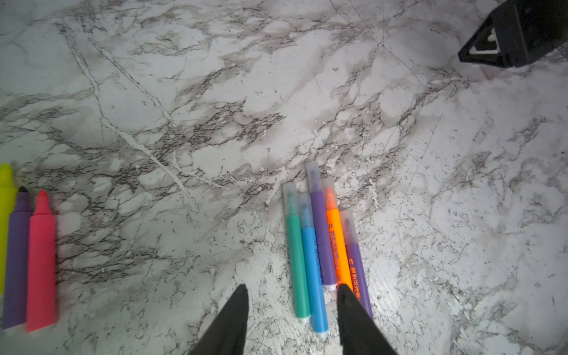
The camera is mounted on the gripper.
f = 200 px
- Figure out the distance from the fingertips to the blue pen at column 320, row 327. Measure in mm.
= 128
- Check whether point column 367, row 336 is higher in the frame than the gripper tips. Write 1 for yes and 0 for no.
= 0
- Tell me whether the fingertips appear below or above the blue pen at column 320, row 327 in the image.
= above
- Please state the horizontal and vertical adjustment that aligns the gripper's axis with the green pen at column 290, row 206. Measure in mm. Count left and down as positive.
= -1, 35
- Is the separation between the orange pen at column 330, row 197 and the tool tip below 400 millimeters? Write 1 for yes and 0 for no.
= 1
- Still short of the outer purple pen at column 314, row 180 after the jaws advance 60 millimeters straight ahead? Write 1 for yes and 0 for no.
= 1
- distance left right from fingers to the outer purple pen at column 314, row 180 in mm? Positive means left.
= -29
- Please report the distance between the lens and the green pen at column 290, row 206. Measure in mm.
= 221
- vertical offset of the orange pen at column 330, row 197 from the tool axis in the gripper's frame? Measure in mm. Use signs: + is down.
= 32
